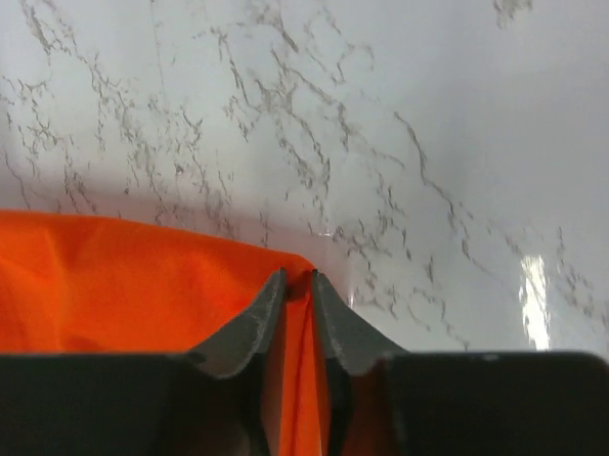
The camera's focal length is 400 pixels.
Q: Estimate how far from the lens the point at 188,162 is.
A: ~19.5 cm
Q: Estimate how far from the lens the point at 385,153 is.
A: ~16.0 cm
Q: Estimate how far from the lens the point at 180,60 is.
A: ~18.8 cm
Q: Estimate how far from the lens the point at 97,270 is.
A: ~19.2 cm
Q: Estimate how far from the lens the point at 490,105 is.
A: ~14.3 cm
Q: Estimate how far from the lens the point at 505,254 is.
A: ~14.9 cm
